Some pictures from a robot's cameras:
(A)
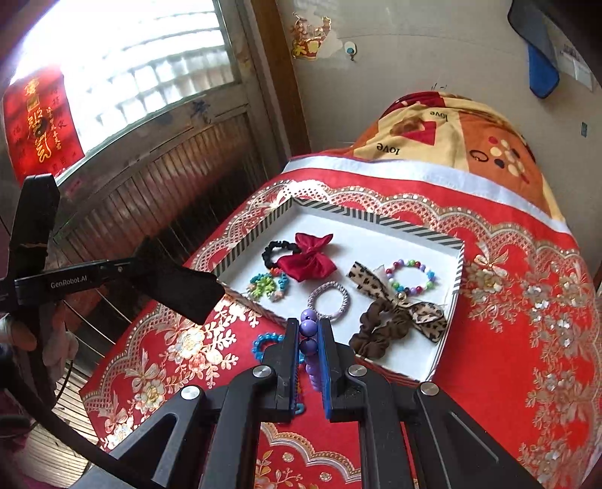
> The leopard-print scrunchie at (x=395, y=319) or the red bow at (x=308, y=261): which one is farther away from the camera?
The red bow.
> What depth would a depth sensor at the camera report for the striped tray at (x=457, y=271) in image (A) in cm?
About 27.3 cm.
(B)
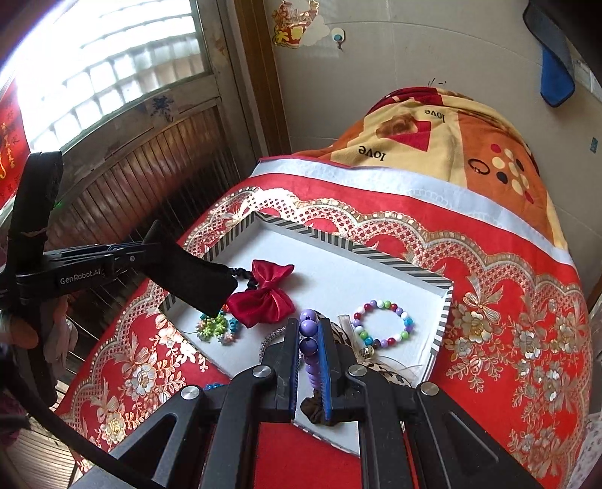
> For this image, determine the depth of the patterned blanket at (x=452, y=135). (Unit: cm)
About 35.9 cm.
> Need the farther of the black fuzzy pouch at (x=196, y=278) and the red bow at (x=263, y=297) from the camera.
The red bow.
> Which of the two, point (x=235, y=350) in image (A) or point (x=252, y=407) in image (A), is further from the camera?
Point (x=235, y=350) in image (A).
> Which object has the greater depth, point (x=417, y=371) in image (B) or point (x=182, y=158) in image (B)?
Point (x=182, y=158) in image (B).
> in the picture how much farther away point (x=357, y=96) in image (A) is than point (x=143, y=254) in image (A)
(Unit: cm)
About 40.0 cm.
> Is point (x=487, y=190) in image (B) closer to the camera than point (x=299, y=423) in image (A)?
No.
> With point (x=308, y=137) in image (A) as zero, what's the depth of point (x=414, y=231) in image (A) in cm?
About -47.0 cm.
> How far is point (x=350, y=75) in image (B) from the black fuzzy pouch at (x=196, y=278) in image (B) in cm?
About 65.6 cm.
